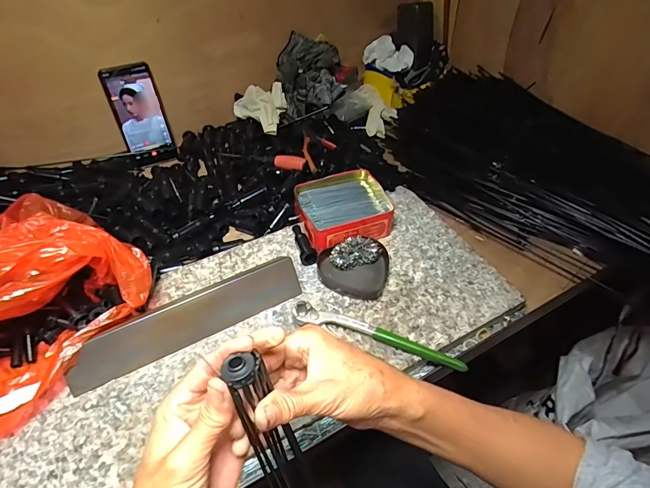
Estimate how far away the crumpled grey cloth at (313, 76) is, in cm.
75.3
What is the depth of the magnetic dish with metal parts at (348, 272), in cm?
53.6
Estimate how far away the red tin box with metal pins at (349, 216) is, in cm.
58.2
